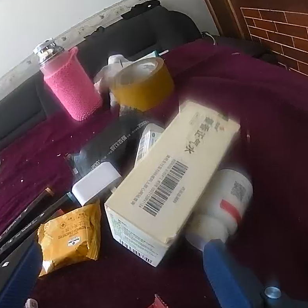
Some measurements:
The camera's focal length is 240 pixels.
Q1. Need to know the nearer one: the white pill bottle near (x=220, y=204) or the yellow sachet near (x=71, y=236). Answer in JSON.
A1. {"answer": "white pill bottle"}

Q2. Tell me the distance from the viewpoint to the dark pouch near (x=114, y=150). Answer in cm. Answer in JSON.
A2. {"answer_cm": 28.3}

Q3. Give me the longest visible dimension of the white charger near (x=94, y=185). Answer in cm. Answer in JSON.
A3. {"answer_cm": 4.9}

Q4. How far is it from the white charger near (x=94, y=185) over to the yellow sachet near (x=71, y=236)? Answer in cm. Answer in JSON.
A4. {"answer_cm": 5.5}

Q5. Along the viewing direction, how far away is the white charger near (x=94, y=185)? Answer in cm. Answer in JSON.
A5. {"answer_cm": 23.5}

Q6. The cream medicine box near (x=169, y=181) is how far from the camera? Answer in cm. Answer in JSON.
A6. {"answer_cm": 13.2}

